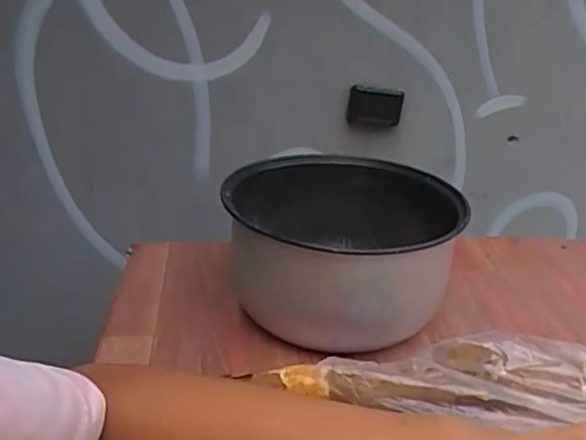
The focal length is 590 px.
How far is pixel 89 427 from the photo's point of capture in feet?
1.064

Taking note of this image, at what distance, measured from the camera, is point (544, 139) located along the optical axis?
0.930 m

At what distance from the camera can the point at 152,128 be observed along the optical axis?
1128mm

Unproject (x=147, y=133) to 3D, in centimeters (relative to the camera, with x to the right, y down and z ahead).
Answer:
(-27.1, -16.2, 114.5)

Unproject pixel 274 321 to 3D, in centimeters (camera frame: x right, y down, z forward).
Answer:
(-1.6, 9.2, 53.3)

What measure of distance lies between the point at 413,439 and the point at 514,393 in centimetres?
12.0

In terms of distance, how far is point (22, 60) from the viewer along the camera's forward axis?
1.195 metres

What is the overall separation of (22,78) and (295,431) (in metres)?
1.101

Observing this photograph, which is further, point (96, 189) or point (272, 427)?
point (96, 189)

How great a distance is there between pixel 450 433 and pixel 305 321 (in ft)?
0.765

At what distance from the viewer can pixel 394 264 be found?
0.457 m

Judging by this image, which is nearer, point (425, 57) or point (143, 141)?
point (425, 57)

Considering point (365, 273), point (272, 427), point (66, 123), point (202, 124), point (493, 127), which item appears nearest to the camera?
point (272, 427)

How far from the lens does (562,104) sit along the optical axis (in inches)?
35.33

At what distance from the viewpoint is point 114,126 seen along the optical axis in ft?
3.809

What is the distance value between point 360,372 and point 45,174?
99.7 cm

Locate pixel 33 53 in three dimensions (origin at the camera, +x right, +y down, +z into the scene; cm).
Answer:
(-48.3, -31.0, 116.5)

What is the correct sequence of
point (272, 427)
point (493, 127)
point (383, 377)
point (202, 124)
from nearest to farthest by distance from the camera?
point (272, 427), point (383, 377), point (493, 127), point (202, 124)

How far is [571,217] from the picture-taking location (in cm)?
96.3

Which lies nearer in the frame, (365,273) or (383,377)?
(383,377)

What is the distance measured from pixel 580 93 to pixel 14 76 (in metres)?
1.049

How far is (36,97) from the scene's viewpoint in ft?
3.901

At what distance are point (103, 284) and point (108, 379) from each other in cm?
85.9
